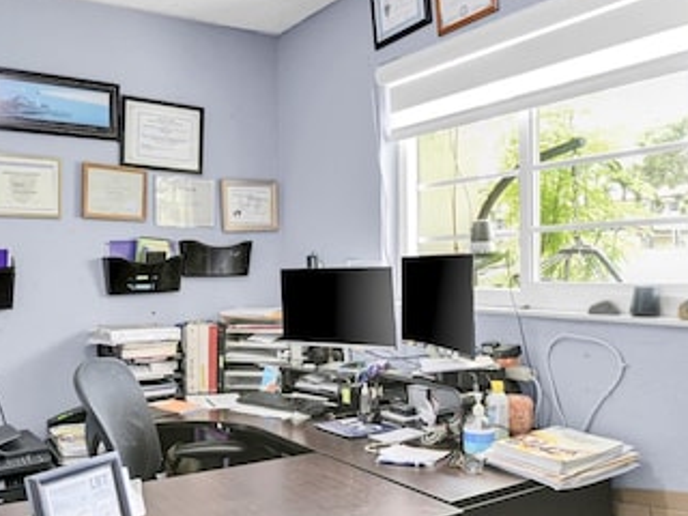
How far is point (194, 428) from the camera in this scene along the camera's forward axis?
2829mm

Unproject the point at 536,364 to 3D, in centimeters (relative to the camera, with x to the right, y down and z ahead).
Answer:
(65, 36, 236)

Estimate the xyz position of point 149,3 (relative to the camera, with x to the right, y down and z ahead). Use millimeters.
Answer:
(-913, -1186, 3325)

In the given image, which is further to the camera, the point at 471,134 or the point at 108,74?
the point at 108,74

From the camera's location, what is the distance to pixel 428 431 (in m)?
2.18

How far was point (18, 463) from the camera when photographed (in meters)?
2.60

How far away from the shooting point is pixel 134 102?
3.37m

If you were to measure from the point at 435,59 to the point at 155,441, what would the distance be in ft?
5.65

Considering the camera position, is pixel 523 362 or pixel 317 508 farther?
pixel 523 362

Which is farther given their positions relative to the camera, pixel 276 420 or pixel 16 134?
pixel 16 134

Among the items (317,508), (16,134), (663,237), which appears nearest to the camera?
(317,508)

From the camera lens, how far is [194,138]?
354 centimetres

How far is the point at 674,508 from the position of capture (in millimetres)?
1941

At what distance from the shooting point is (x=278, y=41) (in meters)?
3.82

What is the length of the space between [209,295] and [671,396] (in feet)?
7.47

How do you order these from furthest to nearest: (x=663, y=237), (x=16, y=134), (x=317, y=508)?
(x=16, y=134)
(x=663, y=237)
(x=317, y=508)

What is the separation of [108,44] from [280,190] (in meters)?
1.09

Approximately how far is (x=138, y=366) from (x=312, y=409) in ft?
3.18

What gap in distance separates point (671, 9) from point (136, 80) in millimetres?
2374

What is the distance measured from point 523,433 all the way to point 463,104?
127cm

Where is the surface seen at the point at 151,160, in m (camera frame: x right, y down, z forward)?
(-0.94, -0.47, 3.41)

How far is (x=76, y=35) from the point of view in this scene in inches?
128

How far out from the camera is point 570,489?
72.6 inches
